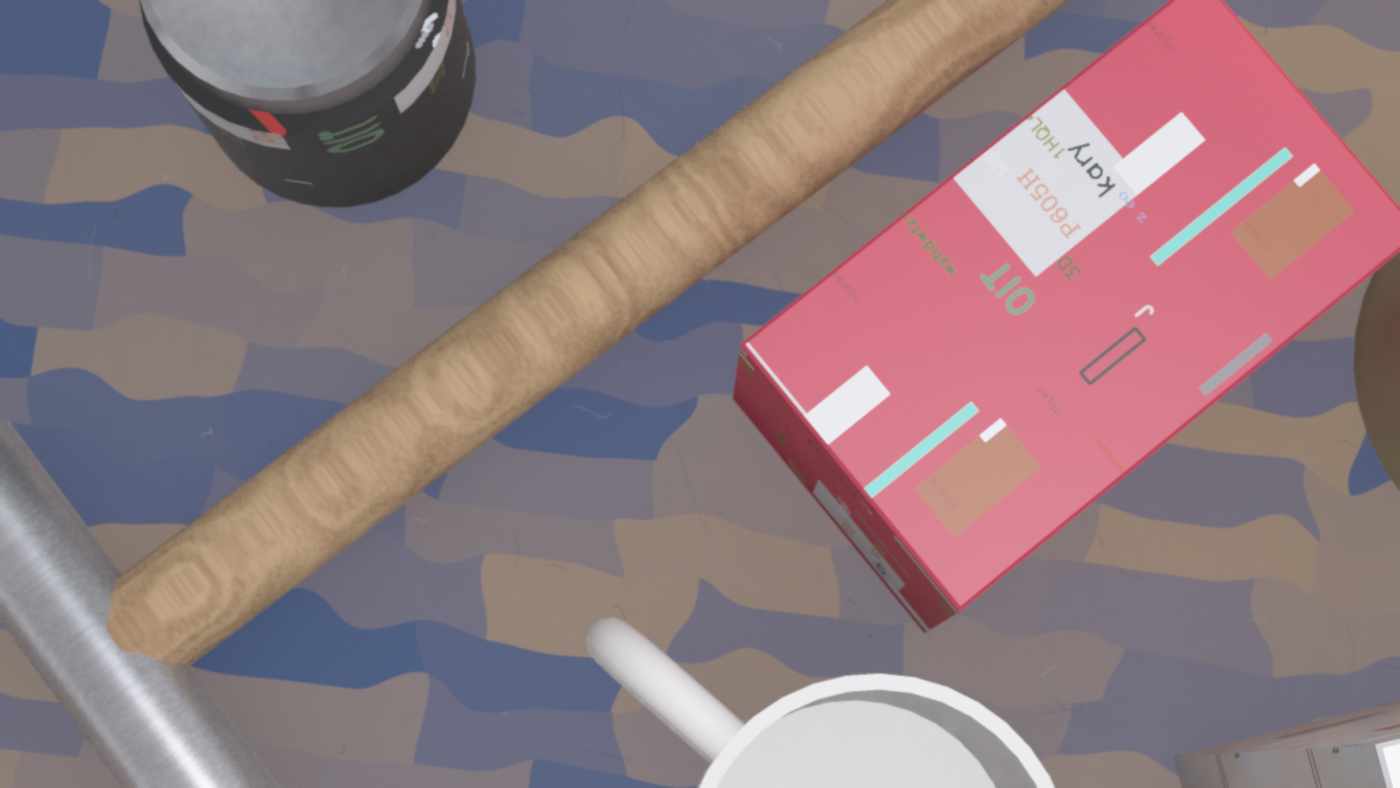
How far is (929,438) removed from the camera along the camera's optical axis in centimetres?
55.4

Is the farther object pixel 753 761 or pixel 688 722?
pixel 753 761

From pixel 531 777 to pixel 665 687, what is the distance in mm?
77

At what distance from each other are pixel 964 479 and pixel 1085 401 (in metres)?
0.028

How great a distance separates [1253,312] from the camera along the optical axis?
558 mm

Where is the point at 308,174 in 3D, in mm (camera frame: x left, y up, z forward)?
(83, 47, 601)

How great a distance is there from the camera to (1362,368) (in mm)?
630

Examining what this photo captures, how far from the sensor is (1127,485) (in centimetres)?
63.4

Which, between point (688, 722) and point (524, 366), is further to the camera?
point (524, 366)

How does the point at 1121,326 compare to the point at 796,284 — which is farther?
the point at 796,284

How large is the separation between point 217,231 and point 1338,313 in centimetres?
25.4

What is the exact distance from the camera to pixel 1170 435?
555 millimetres

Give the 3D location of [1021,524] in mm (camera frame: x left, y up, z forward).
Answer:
(-63, -25, 552)

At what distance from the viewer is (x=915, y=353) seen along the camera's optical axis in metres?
0.556

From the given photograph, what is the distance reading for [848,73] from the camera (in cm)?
62.1

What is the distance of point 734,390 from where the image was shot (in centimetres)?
62.1

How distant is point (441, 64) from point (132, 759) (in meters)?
0.161
